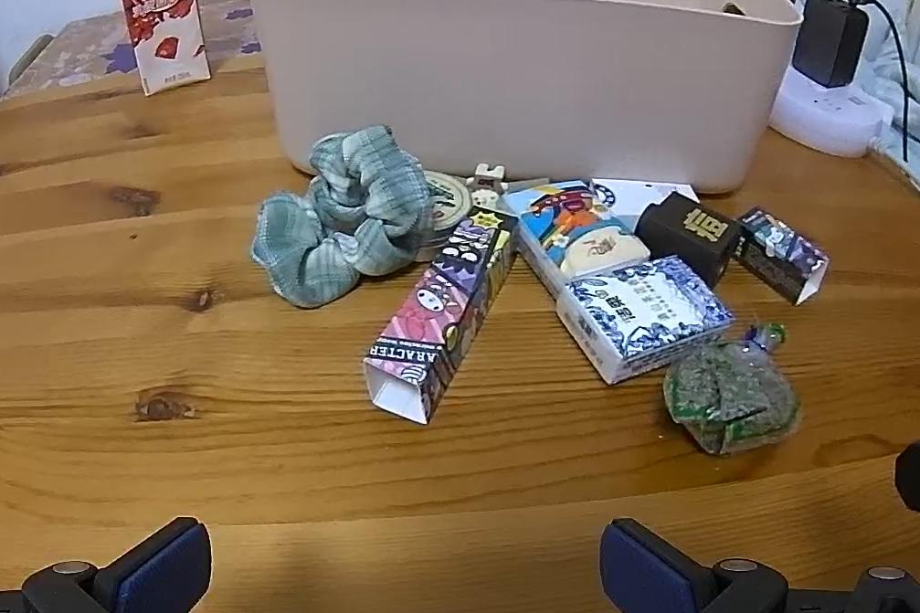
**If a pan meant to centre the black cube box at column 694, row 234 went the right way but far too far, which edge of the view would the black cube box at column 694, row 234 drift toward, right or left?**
left

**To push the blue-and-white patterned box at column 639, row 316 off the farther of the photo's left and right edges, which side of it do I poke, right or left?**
right

